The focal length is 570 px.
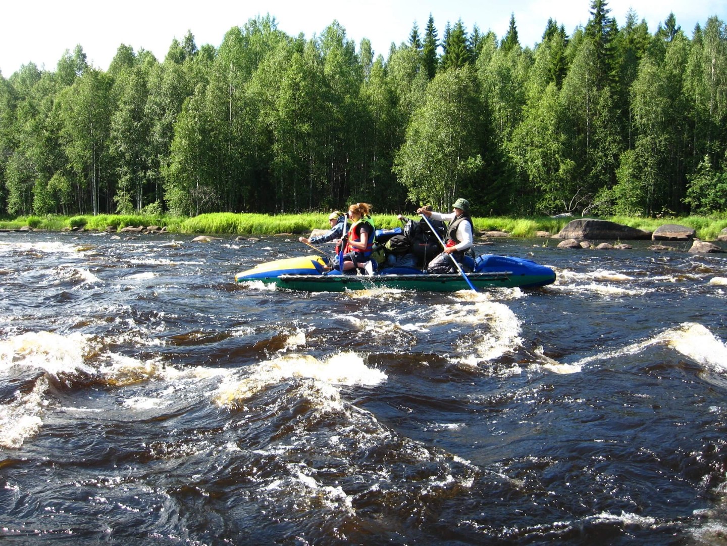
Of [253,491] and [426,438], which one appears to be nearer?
[253,491]

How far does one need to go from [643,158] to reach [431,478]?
34.4 meters

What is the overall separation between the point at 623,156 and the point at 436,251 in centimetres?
2747

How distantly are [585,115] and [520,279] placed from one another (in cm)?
2913

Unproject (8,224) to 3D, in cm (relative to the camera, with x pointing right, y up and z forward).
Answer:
(-2130, 290, 3425)

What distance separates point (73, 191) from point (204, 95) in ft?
49.8

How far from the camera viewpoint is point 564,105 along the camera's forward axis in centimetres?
3459

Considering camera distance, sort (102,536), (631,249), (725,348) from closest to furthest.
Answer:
(102,536) → (725,348) → (631,249)

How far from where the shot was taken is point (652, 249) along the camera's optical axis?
800 inches

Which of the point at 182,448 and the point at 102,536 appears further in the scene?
the point at 182,448

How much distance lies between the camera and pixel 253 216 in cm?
2866

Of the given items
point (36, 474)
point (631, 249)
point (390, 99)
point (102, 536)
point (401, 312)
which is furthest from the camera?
point (390, 99)

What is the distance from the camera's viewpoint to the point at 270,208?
40781 millimetres

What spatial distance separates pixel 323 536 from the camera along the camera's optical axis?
3322mm

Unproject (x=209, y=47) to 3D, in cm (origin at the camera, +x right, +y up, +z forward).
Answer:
(-1442, 2107, 5331)

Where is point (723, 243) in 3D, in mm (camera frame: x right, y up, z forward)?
(14063, 1133, 22266)

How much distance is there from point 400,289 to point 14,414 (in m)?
6.97

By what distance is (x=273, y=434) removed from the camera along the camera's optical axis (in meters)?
4.60

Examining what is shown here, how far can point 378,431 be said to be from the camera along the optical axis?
464 cm

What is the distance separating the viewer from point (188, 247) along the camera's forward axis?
20.0 m

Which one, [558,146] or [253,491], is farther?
[558,146]

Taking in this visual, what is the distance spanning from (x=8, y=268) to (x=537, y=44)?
55.3 meters

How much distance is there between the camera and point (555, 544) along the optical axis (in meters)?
3.26
